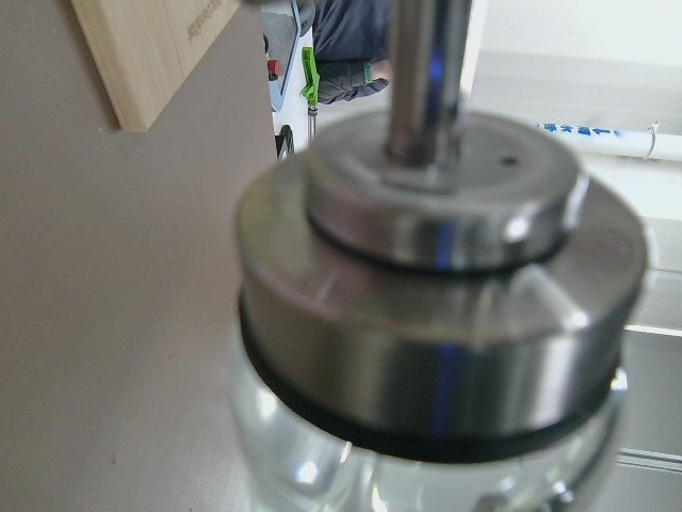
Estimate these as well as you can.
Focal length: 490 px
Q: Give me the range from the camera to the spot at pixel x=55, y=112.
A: The camera is separated from the spot at pixel x=55, y=112 by 0.252 m.
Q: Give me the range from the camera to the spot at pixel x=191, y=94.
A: The camera is separated from the spot at pixel x=191, y=94 by 0.400 m.
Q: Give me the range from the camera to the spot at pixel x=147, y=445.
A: The camera is separated from the spot at pixel x=147, y=445 by 0.397 m.
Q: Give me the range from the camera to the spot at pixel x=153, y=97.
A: The camera is separated from the spot at pixel x=153, y=97 by 0.314 m.
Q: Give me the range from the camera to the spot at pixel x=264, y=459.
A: The camera is separated from the spot at pixel x=264, y=459 by 0.302 m.
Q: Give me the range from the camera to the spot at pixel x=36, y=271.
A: The camera is separated from the spot at pixel x=36, y=271 by 0.253 m.
